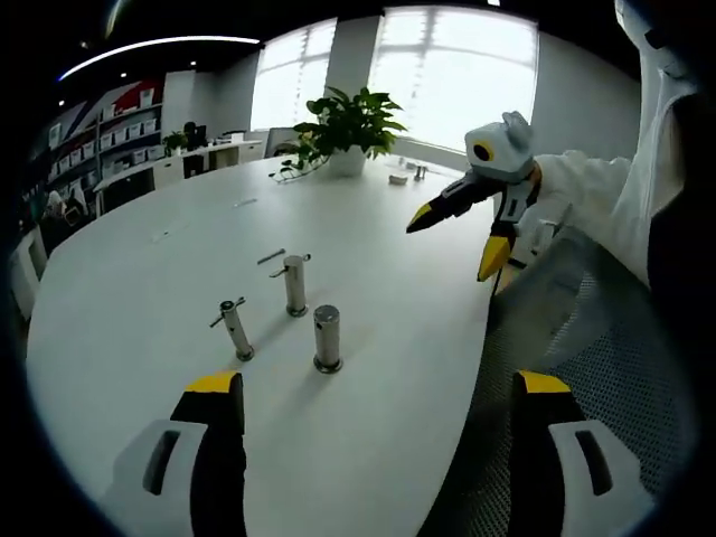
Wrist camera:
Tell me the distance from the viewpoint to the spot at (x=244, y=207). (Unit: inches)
That's 19.2 in.
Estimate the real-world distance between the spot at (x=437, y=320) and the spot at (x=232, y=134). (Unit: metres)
Around 3.971 m, point to point.
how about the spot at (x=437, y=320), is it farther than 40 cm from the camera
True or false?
false
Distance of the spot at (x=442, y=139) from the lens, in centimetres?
Roughly 207.5 cm.
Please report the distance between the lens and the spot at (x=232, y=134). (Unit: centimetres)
Its depth is about 270.7 cm.
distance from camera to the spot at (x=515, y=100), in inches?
The spot at (x=515, y=100) sits about 59.9 in away.
